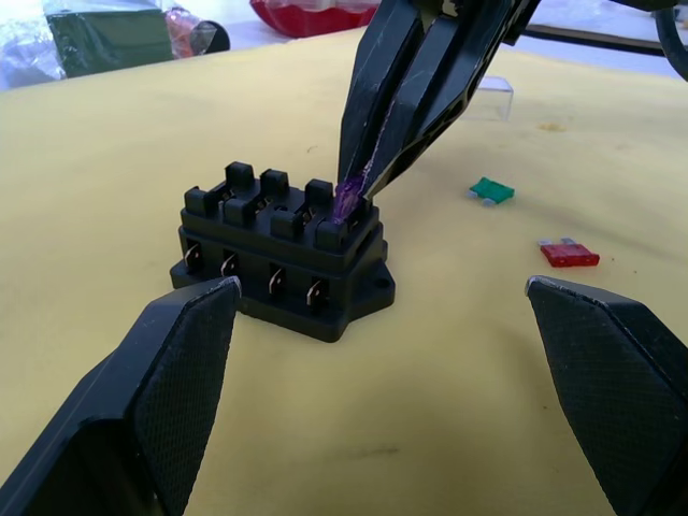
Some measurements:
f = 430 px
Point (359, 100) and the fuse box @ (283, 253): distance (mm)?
52 millimeters
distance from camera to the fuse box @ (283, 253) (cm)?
13.5 centimeters
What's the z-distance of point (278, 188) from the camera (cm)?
14.5 centimeters
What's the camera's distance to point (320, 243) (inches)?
5.0 inches
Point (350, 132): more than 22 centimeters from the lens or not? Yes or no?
no
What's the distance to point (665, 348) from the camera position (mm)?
66 millimeters
